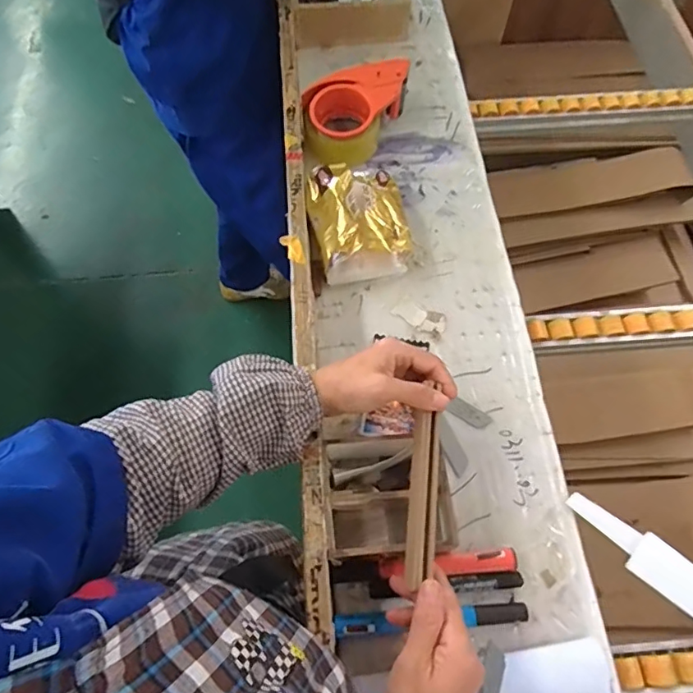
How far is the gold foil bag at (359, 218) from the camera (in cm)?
61.6
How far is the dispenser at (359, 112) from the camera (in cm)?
69.4
